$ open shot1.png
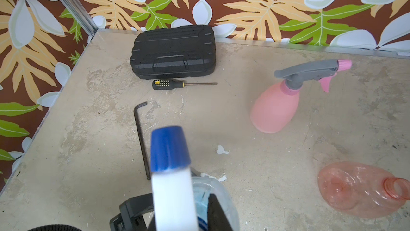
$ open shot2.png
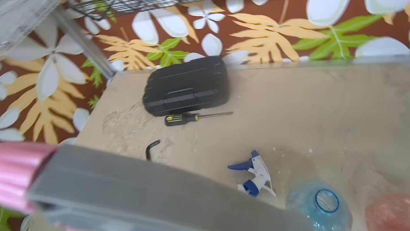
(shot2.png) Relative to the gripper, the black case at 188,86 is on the left.
